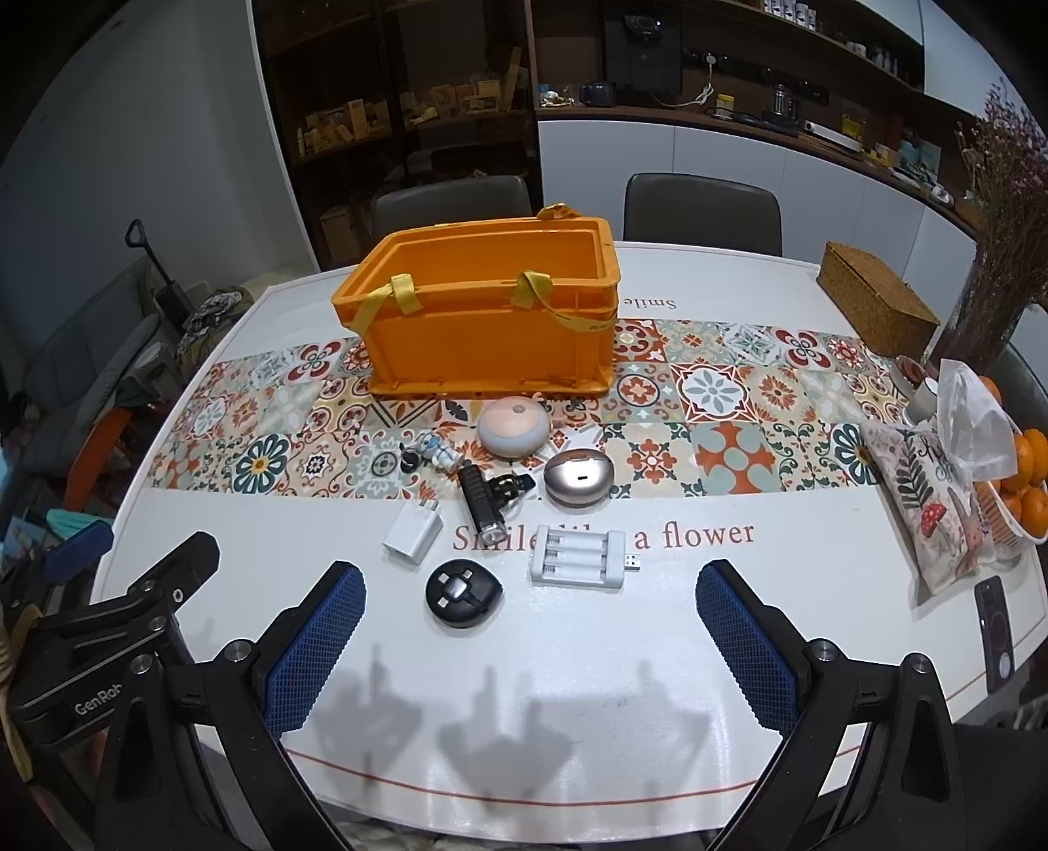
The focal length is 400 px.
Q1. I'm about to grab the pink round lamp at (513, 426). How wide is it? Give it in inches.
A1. Roughly 2.9 in.

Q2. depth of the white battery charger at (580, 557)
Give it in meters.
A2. Roughly 0.330 m.

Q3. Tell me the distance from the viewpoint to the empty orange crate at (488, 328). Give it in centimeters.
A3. Roughly 38.9 cm.

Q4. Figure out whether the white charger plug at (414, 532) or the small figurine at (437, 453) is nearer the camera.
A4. The white charger plug.

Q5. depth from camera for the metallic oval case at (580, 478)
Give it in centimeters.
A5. Roughly 35.2 cm.

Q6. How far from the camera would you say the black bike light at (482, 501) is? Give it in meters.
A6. Roughly 0.344 m.

